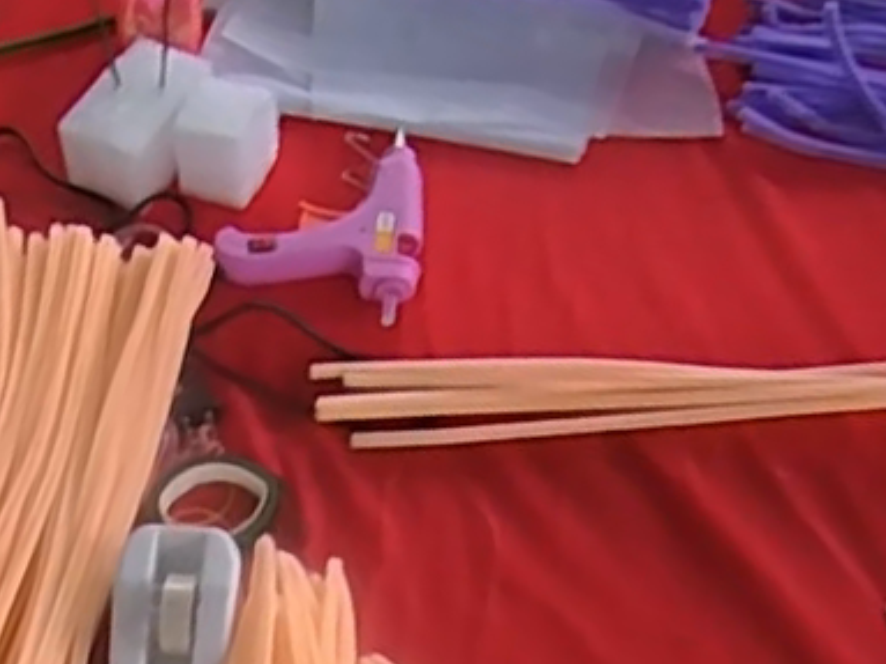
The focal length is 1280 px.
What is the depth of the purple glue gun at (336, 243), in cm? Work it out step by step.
Edges: (214, 236), (424, 236)
Actual size ≈ 11.5 cm
Size in the image = 424 - 214 = 210 px
Distance from the camera = focal length × actual size / size in the image = 1280 × 11.5 / 210 = 70.1 cm
